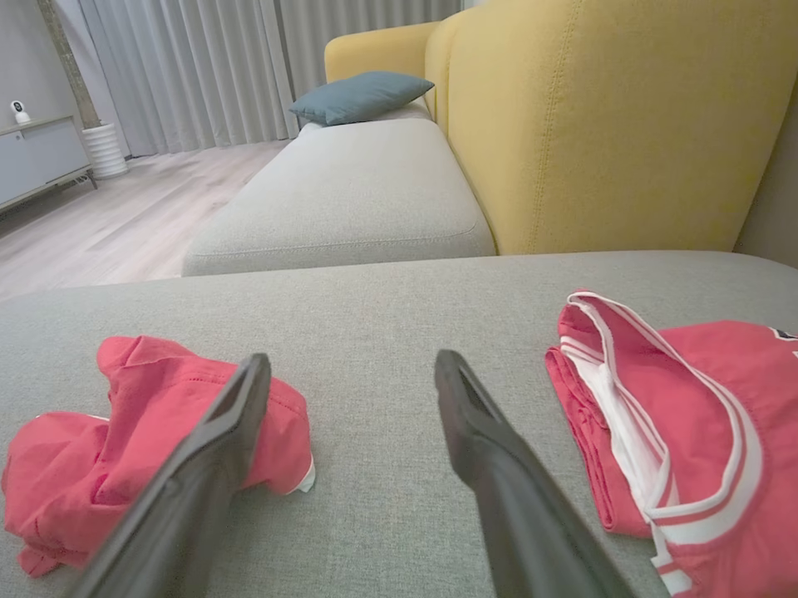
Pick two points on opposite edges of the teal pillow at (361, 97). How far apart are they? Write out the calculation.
Physical span ≈ 53.0 cm
Edges: (300, 116), (424, 78)
Span in the image = √((424 - 300)² + (116 - 78)²) = 130 px
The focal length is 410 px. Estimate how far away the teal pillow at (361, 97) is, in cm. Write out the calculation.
Depth = focal length · physical span / span in the image = 410 · 53.0 / 130 = 167.2 cm
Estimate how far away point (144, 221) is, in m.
2.086
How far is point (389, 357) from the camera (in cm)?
33.4
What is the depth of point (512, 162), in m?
0.601
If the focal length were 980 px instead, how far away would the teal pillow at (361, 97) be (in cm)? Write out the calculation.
Depth = focal length · physical span / span in the image = 980 · 53.0 / 130 = 399.5 cm
